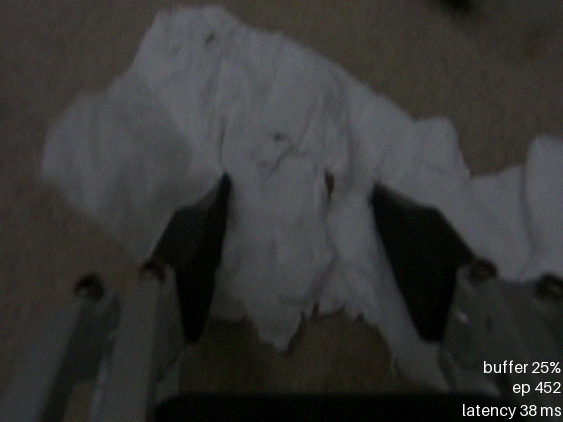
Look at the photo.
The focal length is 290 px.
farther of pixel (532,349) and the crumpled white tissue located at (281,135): crumpled white tissue located at (281,135)
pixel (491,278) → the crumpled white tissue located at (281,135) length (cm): 8.9
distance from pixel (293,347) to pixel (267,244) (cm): 3.7
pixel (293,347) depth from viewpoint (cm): 12.8
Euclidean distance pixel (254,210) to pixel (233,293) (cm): 2.8
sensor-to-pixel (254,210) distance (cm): 12.8
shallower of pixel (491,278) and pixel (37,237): pixel (491,278)
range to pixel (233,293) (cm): 12.3
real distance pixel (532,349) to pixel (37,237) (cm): 18.7
